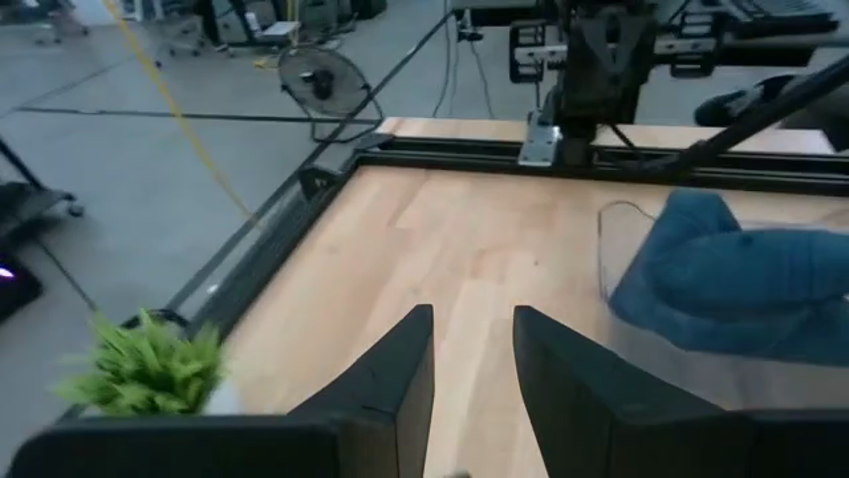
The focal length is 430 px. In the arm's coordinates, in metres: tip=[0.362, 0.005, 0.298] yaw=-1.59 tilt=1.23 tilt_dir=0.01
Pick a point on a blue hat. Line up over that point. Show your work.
Blue hat: at (743, 276)
Spot straight below the gripper: below the image
Error right in the image ≈ 0.213 m
Error up in the image ≈ 0.158 m
Image right, in the arm's axes = (cos(yaw), sin(yaw)) = (cos(-1.59), sin(-1.59)) = (-0.019, -1.000)
Image up, in the arm's axes = (-sin(yaw), cos(yaw)) = (1.000, -0.019)
Move = error right × image right + error up × image up = 0.213 × (-0.019, -1.000) + 0.158 × (1.000, -0.019) = (0.154, -0.216) m
Target = tip + move = (0.362, 0.005) + (0.154, -0.216) = (0.516, -0.211) m
Length of the move = √(0.154² + (-0.216)²) = 0.265 m
Lined up already (within 0.02 m)? 0.265 ≥ 0.02, so no
